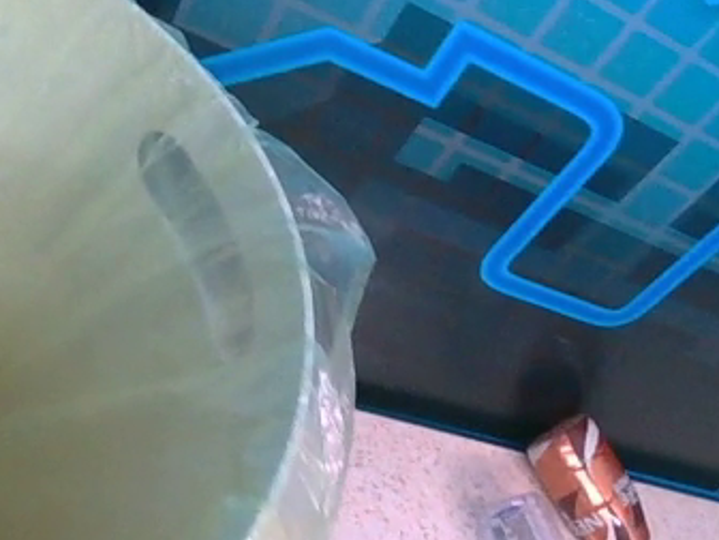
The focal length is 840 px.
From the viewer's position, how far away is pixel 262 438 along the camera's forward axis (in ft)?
0.680

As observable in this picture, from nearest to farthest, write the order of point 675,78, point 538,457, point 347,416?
point 347,416
point 675,78
point 538,457

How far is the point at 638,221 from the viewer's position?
493 mm

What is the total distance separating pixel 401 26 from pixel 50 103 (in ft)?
0.553

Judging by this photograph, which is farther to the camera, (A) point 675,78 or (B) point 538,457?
(B) point 538,457

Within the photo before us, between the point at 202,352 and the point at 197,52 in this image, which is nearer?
the point at 202,352

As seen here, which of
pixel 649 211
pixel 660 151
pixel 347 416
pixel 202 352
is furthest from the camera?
pixel 649 211

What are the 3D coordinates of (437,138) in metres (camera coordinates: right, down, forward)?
(0.042, -0.070, 0.445)

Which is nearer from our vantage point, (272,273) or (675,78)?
(272,273)

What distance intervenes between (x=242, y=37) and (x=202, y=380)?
0.657 feet

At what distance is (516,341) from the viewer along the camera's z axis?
57.9cm

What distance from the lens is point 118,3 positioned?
27.3cm

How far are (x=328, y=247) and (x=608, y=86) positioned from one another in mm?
240

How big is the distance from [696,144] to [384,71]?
18.0 cm

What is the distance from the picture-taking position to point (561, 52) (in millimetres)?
405

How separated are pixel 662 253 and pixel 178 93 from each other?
350mm

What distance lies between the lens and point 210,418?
23.9 centimetres

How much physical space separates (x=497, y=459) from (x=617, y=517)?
0.101 metres

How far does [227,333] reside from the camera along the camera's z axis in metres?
0.257

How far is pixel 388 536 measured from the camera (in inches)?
21.78

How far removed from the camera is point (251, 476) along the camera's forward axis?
19.6cm

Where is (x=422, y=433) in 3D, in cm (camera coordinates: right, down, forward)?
(4.8, 12.3, 62.2)

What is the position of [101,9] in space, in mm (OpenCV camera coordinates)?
(-80, -81, 275)
